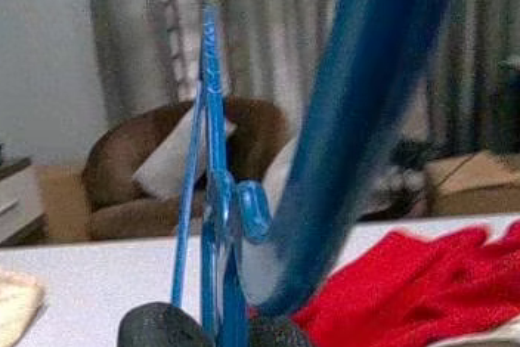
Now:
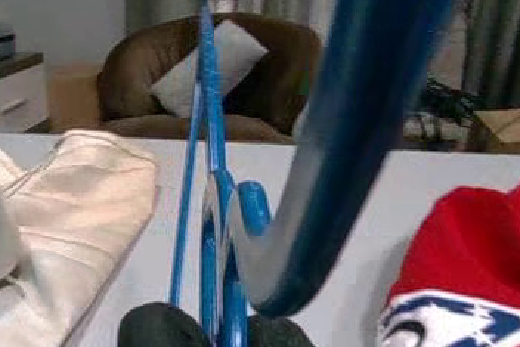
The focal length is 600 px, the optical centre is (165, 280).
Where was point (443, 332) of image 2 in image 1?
out of view
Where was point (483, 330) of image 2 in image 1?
out of view
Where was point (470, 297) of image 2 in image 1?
out of view
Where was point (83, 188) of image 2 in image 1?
out of view
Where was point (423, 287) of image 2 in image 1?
out of view
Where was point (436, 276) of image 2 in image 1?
out of view
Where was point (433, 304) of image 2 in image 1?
out of view
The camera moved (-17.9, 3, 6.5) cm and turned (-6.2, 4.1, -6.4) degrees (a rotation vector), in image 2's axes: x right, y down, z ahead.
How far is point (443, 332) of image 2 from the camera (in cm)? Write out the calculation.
Match in image 1: out of view, so can't triangulate
Depth by eye ≈ 29.1 cm
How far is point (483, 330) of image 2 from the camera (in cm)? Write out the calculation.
Match in image 1: out of view, so can't triangulate
Depth by eye ≈ 29.0 cm
